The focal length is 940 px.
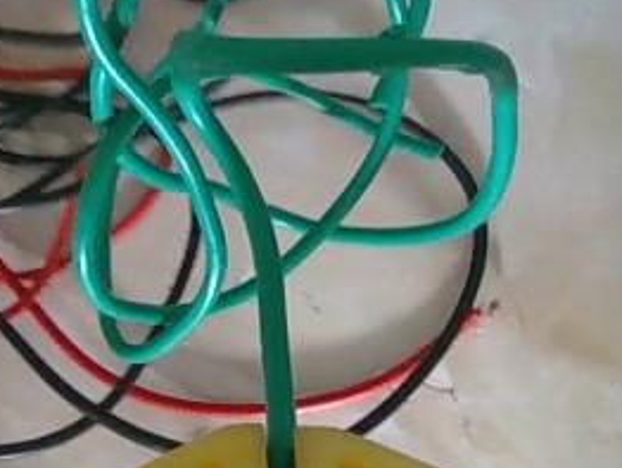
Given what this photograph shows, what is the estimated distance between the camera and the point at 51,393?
237mm

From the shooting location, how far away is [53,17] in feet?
0.789

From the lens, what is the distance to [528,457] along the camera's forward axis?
0.211 m

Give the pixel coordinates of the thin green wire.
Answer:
(269, 93)

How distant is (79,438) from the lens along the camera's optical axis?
235mm

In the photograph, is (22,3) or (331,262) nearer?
(331,262)

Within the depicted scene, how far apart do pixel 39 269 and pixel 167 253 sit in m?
0.034

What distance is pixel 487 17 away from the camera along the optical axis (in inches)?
8.48

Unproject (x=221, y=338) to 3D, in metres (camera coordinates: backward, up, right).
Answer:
(-0.228, -0.025, -0.022)

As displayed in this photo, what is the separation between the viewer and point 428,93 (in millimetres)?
218

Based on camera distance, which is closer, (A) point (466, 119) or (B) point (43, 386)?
(A) point (466, 119)

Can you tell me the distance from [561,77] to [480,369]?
6.8 centimetres

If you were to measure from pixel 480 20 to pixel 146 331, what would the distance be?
10.9cm

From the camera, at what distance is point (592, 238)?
0.687 feet

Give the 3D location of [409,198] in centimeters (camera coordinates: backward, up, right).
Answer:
(-21.9, 0.9, 2.3)

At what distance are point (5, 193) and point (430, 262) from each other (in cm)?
11.1

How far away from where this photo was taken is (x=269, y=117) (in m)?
0.227
